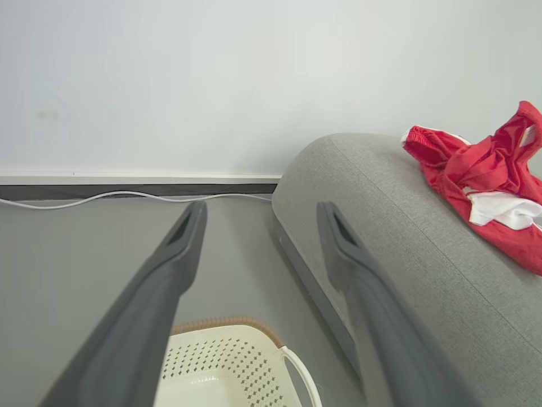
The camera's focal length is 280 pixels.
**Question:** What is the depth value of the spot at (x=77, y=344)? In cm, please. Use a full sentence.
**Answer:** In this image, the depth of the spot at (x=77, y=344) is roughly 39.8cm.

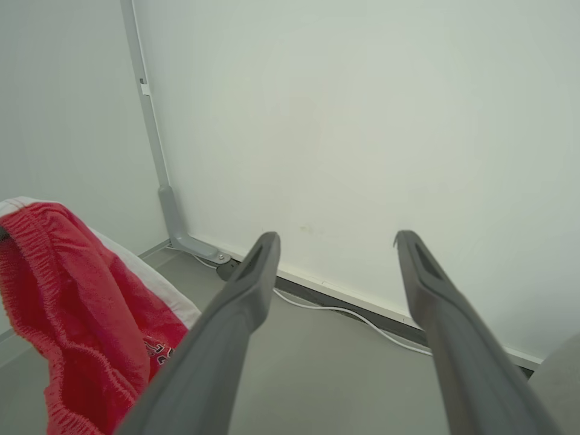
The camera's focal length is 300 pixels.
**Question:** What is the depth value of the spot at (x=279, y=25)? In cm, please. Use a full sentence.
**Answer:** In this image, the depth of the spot at (x=279, y=25) is roughly 50.5cm.

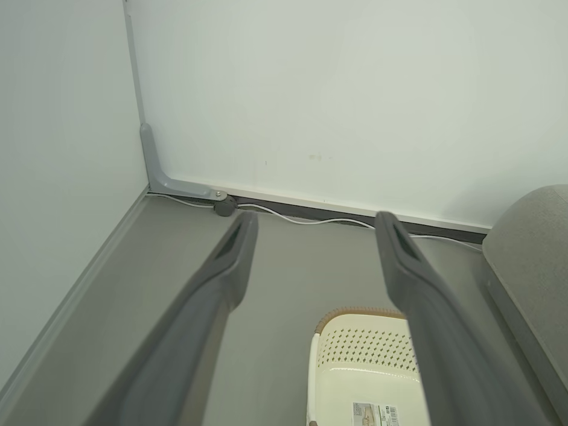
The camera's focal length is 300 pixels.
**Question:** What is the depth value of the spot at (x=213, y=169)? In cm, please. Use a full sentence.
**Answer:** In this image, the depth of the spot at (x=213, y=169) is roughly 77.8cm.

